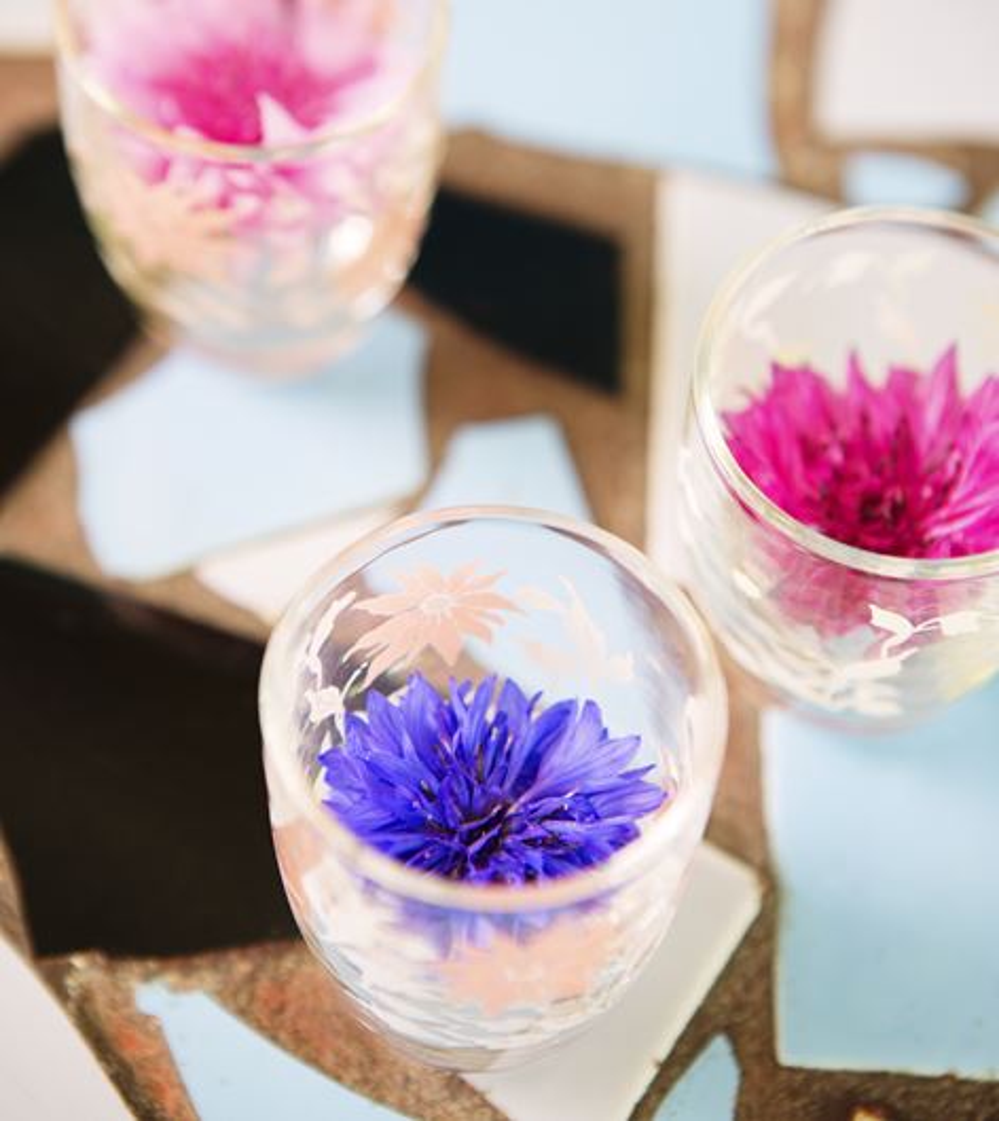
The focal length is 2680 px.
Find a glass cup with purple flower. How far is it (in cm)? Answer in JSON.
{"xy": [489, 775], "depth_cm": 33.3}
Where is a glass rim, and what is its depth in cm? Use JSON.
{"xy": [430, 883], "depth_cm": 29.6}
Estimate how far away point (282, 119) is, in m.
0.363
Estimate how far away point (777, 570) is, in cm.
33.8
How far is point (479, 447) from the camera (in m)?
0.390
